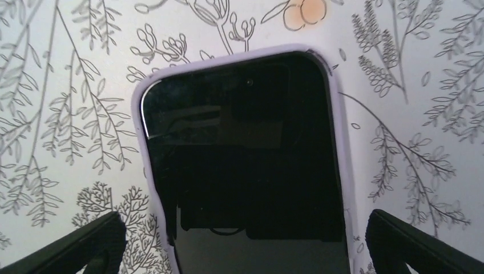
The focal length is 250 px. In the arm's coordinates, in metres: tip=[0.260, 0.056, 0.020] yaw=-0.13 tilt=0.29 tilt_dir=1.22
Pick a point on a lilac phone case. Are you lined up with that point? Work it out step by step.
Lilac phone case: pixel (239, 57)
Going straight down, the gripper lands at: (246, 213)
Gap right in the image ≈ -0.002 m
Gap up in the image ≈ 0.065 m
Image right, in the arm's axes = (cos(yaw), sin(yaw)) = (cos(-0.13), sin(-0.13)) = (0.992, -0.130)
Image up, in the arm's axes = (-sin(yaw), cos(yaw)) = (0.130, 0.992)
Move = gap right · image right + gap up · image up = -0.002 · (0.992, -0.130) + 0.065 · (0.130, 0.992) = (0.006, 0.065) m
Goal = tip + move = (0.260, 0.056) + (0.006, 0.065) = (0.266, 0.121) m
Distance to move = √(0.006² + 0.065²) = 0.065 m
Lined up (within 0.02 m)? 0.065 ≥ 0.02, so no
